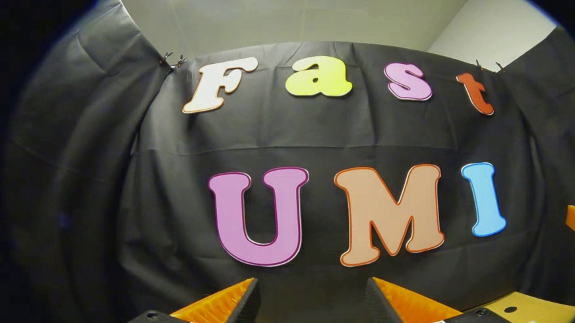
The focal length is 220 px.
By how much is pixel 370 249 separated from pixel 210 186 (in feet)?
1.663

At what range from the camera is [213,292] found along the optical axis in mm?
527

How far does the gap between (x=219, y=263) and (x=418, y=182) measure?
64.2 cm

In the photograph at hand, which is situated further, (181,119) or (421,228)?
(181,119)

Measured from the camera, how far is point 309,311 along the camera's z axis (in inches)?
18.31

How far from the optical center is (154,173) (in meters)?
0.641

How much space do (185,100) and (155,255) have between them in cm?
65.0

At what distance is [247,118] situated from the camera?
0.659 metres

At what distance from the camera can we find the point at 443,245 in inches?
17.03

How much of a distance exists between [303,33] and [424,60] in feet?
4.546

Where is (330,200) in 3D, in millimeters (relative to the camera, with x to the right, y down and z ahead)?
(112, 116, 532)

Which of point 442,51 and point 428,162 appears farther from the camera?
point 442,51

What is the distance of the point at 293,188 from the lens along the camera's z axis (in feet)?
1.812

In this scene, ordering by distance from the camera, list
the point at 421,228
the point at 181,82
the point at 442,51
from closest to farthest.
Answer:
1. the point at 421,228
2. the point at 181,82
3. the point at 442,51

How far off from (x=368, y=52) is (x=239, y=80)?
1.699 ft

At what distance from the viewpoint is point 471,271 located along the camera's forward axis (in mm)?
365

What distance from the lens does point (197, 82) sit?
2.520ft

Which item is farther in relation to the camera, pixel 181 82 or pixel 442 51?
pixel 442 51

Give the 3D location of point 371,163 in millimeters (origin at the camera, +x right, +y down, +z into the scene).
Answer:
(230, 3, 548)

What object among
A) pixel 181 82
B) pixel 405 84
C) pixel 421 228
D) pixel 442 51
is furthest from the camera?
pixel 442 51

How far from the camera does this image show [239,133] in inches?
25.49

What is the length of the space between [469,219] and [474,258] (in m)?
0.146

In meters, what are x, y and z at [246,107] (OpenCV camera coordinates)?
(-0.137, -0.204, 0.674)
